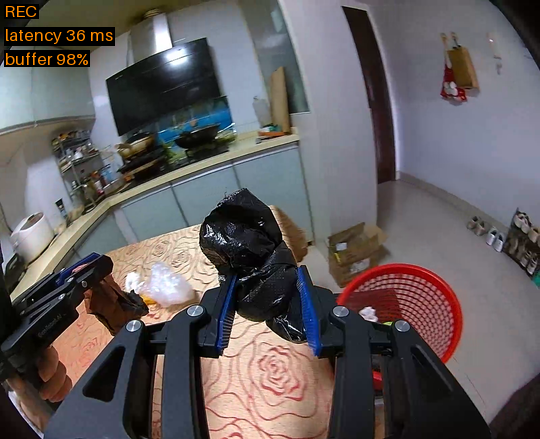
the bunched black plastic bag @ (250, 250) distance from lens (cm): 11
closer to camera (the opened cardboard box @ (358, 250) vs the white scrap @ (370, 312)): white scrap
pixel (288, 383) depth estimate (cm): 19
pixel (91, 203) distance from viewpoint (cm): 100
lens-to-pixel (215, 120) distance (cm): 142
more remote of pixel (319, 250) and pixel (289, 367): pixel (319, 250)
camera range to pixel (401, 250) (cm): 116
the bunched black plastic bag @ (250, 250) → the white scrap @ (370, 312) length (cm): 31
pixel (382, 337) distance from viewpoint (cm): 6
